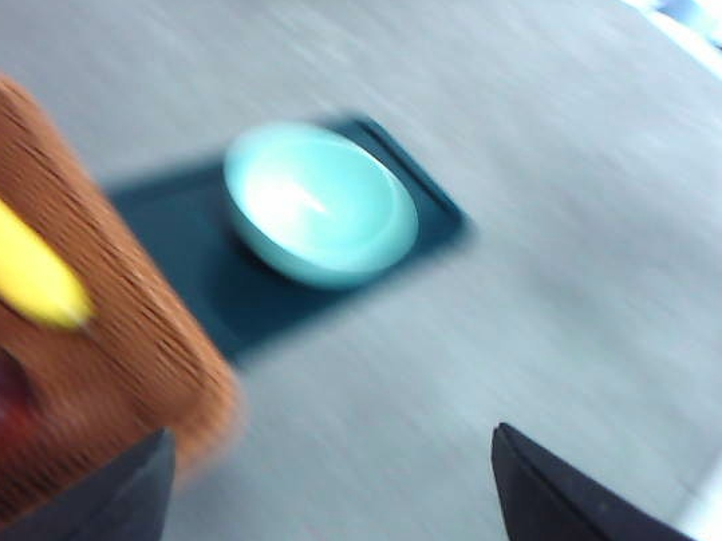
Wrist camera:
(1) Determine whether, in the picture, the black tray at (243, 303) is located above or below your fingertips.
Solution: above
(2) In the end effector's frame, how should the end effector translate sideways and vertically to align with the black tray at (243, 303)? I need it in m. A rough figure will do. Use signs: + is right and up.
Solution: -0.06, -0.07
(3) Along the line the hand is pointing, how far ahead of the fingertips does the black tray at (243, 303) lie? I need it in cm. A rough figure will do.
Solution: 27
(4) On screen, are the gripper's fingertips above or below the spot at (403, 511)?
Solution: above
